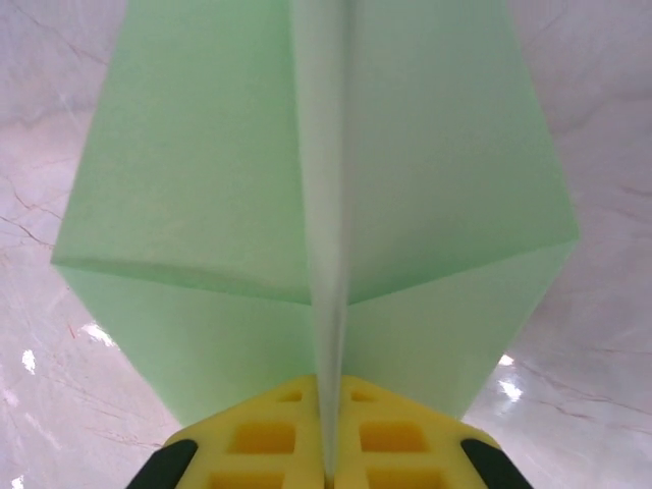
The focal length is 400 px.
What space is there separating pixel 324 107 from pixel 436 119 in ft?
0.070

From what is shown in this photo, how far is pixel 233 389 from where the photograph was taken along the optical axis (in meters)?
0.093

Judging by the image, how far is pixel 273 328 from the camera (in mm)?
83

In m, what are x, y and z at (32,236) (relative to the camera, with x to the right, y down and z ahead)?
(-0.087, -0.003, 0.120)

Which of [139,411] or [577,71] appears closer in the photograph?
[577,71]

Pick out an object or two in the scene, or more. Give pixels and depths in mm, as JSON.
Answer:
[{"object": "paper plane", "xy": [204, 172], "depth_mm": 75}]

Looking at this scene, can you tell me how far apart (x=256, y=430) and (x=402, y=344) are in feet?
0.113

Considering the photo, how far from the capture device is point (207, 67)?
0.073 metres

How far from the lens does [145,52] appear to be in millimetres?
72

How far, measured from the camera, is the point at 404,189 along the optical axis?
0.252ft

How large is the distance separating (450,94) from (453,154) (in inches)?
0.44

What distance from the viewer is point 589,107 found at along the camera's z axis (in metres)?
0.073

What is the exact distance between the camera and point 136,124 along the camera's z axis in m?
0.073

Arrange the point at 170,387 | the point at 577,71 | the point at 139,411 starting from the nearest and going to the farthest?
the point at 577,71 < the point at 170,387 < the point at 139,411

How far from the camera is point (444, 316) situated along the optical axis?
83 millimetres

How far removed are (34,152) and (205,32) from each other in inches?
2.78

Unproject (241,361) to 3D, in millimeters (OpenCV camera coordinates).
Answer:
(-17, 25, 88)

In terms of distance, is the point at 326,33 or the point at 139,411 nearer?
the point at 326,33
